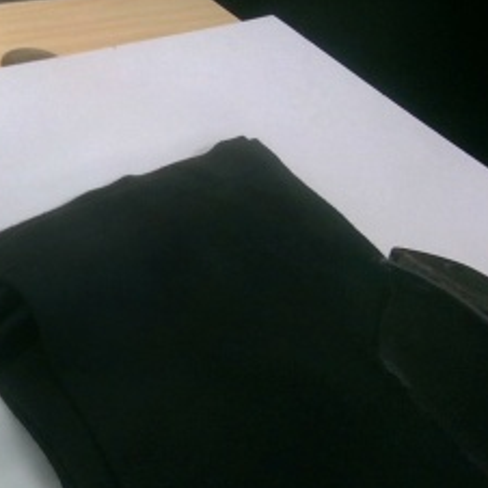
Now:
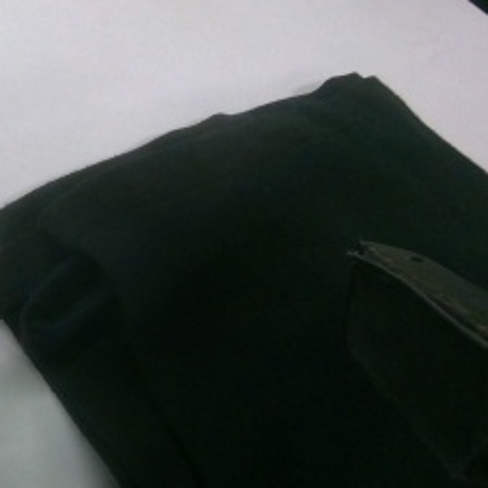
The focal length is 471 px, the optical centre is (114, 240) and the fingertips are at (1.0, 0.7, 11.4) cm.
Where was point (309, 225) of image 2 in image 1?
[188, 258]
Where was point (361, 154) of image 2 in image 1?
[237, 201]
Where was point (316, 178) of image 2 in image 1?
[196, 222]
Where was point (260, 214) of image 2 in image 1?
[148, 252]
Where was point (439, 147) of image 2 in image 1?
[300, 193]
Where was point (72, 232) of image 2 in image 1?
[1, 270]
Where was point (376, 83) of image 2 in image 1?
[256, 143]
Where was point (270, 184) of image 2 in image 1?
[158, 229]
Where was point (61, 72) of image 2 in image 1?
[4, 148]
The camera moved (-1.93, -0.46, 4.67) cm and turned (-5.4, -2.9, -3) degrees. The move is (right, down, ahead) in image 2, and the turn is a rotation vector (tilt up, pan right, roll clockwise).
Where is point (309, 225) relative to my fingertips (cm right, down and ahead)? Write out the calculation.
Same point in image 1: (188, 258)
Lens distortion: small
Corrected for the turn = (188, 258) rotated by (5.4, 2.9, 3) degrees = (213, 218)
Parallax in x = 213 - 309 = -96 px
Pixels from centre = 213 - 114 = 99 px
Depth = (focal length × move right - pixels from centre × move ahead) / parallax = (471 × (-1.93) - 99 × 4.67) / (-96) = (-909.03 - 462.33) / (-96) = -1371.36 / (-96) = 14.3 cm
Right of the camera = (x - centre x) × depth / focal length = (309 - 114) × 14.3 / 471 = 5.9 cm
Down from the camera = (y - centre y) × depth / focal length = (225 - 240) × 14.3 / 471 = -0.5 cm
Offset = (right, down, depth) - fingertips = (5.9, -0.5, 14.3) - (1.0, 0.7, 11.4) = (4.9, -1.2, 2.9) cm
If I closed now, would that point be between the fingertips? no
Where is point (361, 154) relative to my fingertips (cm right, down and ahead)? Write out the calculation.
Same point in image 1: (237, 201)
Lens distortion: small
Corrected for the turn = (237, 201) rotated by (5.4, 2.9, 3) degrees = (268, 162)
Parallax in x = 268 - 361 = -93 px
Pixels from centre = 268 - 114 = 154 px
Depth = (focal length × move right - pixels from centre × move ahead) / parallax = (471 × (-1.93) - 154 × 4.67) / (-93) = (-909.03 - 719.18) / (-93) = -1628.21 / (-93) = 17.5 cm
Right of the camera = (x - centre x) × depth / focal length = (361 - 114) × 17.5 / 471 = 9.2 cm
Down from the camera = (y - centre y) × depth / focal length = (154 - 240) × 17.5 / 471 = -3.2 cm
Offset = (right, down, depth) - fingertips = (9.2, -3.2, 17.5) - (1.0, 0.7, 11.4) = (8.2, -3.9, 6.1) cm
If I closed now, would that point be between the fingertips? no
